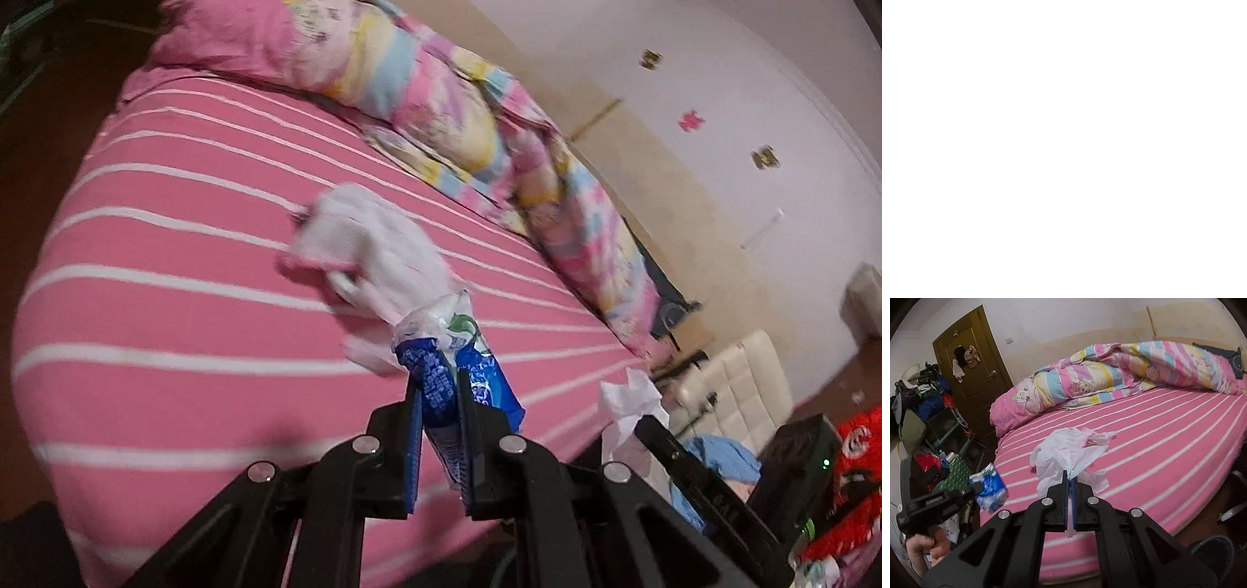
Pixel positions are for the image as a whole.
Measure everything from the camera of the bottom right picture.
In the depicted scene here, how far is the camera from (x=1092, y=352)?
2.194 feet

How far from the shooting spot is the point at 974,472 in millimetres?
1145

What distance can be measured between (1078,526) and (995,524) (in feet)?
0.151

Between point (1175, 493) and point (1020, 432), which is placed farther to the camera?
point (1020, 432)

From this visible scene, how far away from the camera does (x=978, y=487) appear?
16.9 centimetres

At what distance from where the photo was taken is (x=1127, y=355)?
564mm

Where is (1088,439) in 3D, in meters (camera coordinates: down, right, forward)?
(-0.007, 0.057, 0.397)

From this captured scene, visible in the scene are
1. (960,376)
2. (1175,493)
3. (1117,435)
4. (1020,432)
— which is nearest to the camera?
(1175,493)

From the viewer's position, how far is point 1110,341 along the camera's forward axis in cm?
152.2

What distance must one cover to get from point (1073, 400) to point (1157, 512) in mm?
616

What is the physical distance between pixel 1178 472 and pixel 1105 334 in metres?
2.009

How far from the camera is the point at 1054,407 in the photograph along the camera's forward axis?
0.746 m

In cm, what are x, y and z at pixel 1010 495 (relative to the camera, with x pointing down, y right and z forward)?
(16.0, -17.0, 35.2)

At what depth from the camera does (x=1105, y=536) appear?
51 millimetres

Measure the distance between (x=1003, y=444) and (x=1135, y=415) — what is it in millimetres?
607

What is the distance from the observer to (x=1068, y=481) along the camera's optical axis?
10.4 centimetres

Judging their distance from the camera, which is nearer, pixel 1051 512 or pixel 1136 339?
pixel 1051 512
